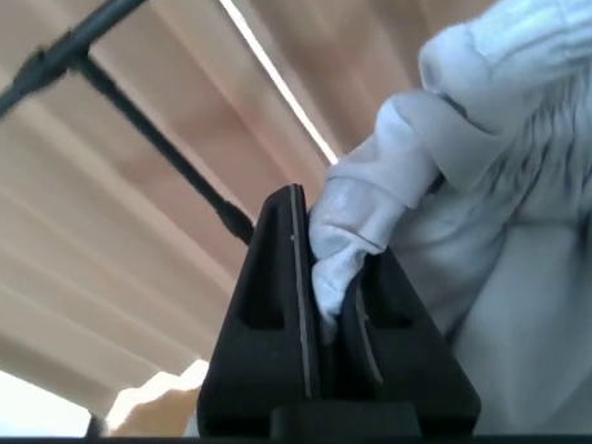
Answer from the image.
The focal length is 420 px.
Of the surface at [145, 385] and the surface at [21, 294], the one sitting further away is the surface at [145, 385].
The surface at [59, 234] lies at roughly 100.3 cm from the camera.
In terms of distance to the camera, between the surface at [106, 271] and the surface at [239, 56] the larger belongs to the surface at [106, 271].
The z-distance from the camera to the surface at [107, 414] is 167.0 cm.
From where the picture was taken, the surface at [132, 146] is about 84.6 cm away.
The estimated distance from the surface at [106, 271] to the surface at [239, 56] is 70.6 cm.
